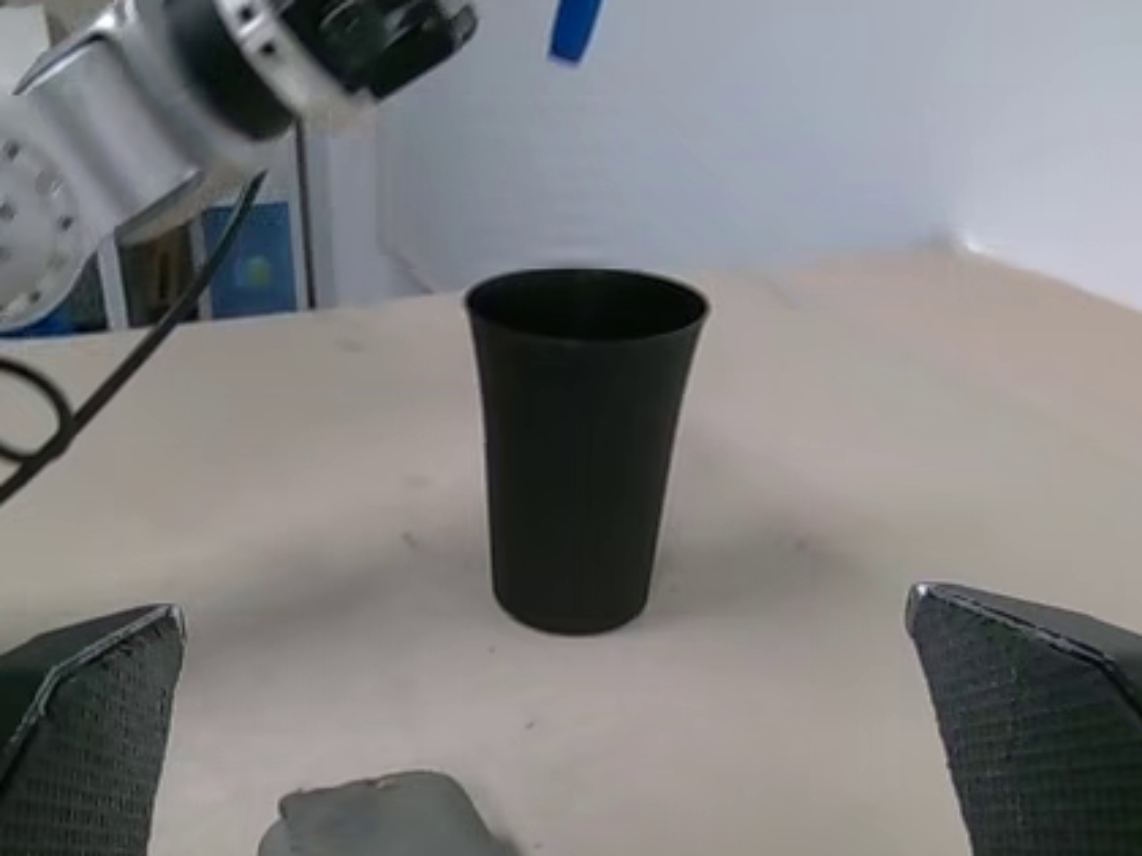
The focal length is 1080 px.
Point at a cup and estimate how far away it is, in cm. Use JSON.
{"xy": [585, 452], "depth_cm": 33.9}
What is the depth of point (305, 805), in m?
0.277
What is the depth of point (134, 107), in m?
0.287
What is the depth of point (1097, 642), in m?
0.078
